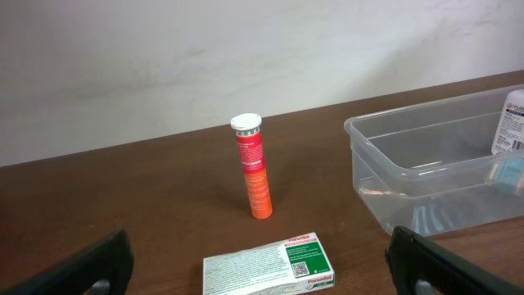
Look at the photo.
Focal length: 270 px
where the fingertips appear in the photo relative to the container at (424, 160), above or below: below
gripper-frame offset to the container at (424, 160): right 23.8 cm / down 11.5 cm / forward 27.1 cm
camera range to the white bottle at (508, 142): 35.5 cm
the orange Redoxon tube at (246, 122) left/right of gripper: left
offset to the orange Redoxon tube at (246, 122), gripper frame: left 1.7 cm / down 2.9 cm / forward 19.8 cm
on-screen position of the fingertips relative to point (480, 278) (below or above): above
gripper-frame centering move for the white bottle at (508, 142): right 33.2 cm / down 7.7 cm
